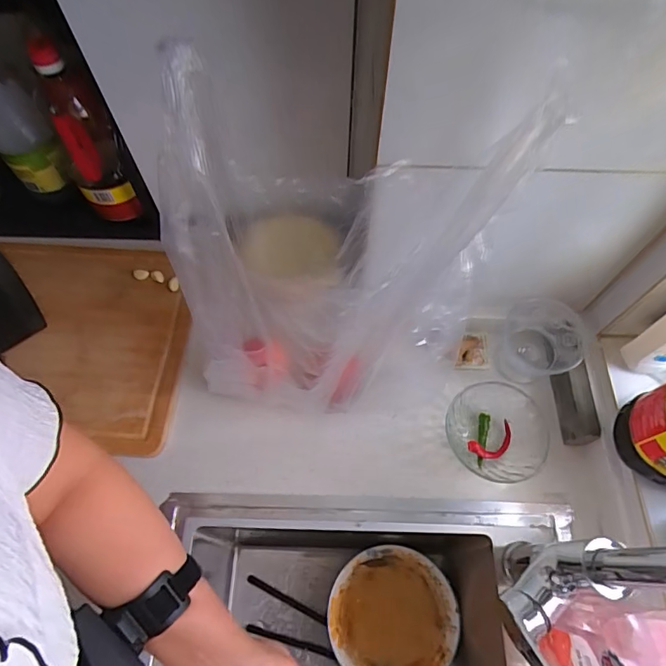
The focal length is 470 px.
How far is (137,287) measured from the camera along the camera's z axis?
2.169 ft

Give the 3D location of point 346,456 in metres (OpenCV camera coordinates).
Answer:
(0.016, 0.155, 0.586)

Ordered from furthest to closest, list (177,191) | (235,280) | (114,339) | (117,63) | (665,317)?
(114,339) > (665,317) > (117,63) > (235,280) > (177,191)

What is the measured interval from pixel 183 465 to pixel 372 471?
0.233 meters

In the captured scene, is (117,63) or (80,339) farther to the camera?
(80,339)

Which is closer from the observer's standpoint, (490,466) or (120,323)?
(490,466)

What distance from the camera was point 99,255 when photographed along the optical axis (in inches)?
27.04

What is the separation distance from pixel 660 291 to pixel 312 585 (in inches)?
24.15

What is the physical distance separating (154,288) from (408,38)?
0.470 metres

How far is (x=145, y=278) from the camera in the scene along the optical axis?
66.6 centimetres

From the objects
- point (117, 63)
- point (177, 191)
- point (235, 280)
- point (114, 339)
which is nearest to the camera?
point (177, 191)

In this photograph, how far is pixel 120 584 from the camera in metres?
0.373

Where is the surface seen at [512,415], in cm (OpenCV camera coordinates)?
(22.9, 10.6, 59.6)

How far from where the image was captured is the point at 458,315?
474 mm

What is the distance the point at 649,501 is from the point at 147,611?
0.532 m

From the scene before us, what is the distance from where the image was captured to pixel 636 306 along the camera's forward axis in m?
0.542

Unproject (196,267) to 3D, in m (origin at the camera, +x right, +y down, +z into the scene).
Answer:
(-0.102, -0.049, 0.350)

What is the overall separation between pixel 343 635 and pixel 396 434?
301 millimetres

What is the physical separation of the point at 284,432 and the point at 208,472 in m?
0.104

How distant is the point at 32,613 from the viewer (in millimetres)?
262

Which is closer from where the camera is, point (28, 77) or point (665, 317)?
point (665, 317)

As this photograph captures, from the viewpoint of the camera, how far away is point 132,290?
2.145ft

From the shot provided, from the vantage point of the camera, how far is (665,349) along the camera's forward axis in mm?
515
